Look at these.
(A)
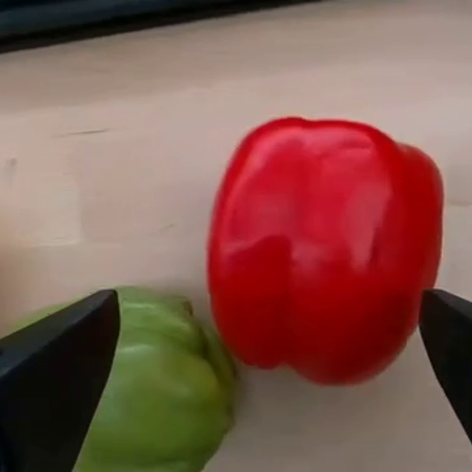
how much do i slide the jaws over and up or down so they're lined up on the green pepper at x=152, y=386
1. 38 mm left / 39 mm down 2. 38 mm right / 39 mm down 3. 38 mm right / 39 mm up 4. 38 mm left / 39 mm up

1. 38 mm left / 39 mm down

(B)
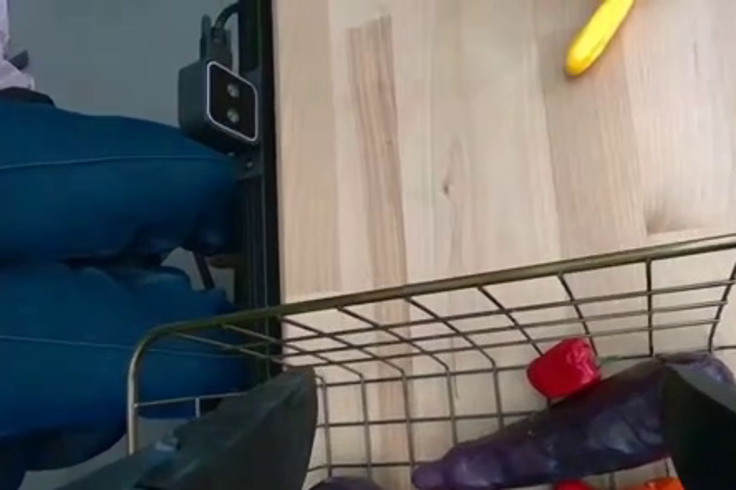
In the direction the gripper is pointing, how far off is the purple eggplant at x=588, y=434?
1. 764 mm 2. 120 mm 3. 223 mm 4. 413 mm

2. 120 mm

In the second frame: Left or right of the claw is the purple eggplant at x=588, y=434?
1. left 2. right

2. right

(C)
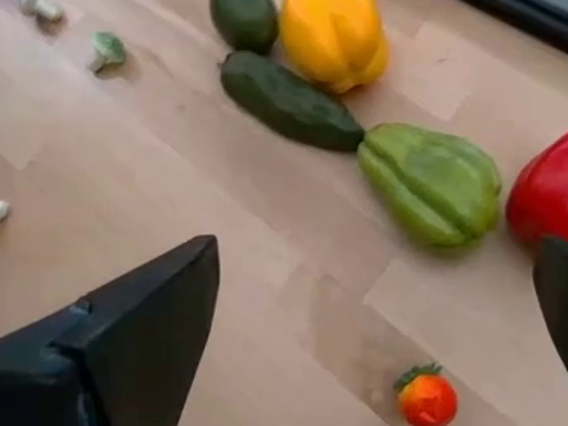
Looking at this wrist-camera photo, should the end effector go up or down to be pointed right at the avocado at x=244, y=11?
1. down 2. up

2. up

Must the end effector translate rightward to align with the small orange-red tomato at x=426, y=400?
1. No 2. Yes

2. Yes

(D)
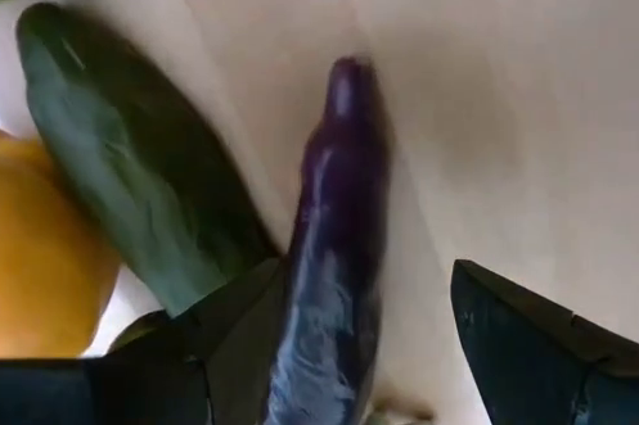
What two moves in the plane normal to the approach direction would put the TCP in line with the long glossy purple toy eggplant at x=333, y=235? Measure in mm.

10 mm left / 2 mm up

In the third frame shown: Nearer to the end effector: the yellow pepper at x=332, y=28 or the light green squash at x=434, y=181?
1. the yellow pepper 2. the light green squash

2. the light green squash

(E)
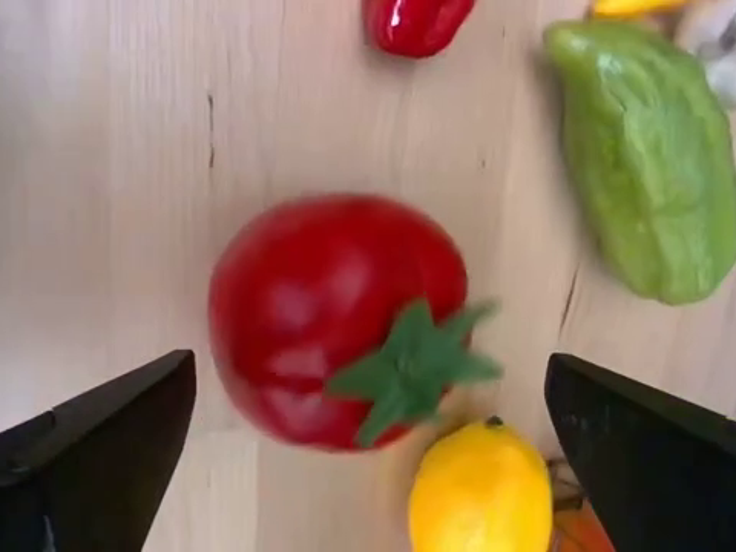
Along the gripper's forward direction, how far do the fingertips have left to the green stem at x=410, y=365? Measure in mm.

7 mm

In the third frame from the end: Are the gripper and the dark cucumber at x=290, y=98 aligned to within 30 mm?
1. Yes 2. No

2. No

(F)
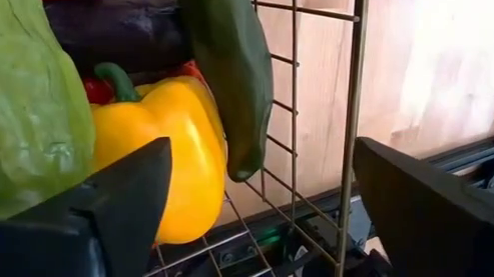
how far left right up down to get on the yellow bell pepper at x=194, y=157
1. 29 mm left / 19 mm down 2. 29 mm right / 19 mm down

1. 29 mm left / 19 mm down

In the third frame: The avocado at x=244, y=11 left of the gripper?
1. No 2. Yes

2. Yes

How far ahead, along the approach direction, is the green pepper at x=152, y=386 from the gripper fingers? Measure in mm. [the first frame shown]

16 mm

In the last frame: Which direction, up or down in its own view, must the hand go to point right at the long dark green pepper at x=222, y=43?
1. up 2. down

1. up

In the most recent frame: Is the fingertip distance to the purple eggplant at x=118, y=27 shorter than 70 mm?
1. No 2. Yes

1. No

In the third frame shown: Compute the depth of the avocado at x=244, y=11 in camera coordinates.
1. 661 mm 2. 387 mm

2. 387 mm

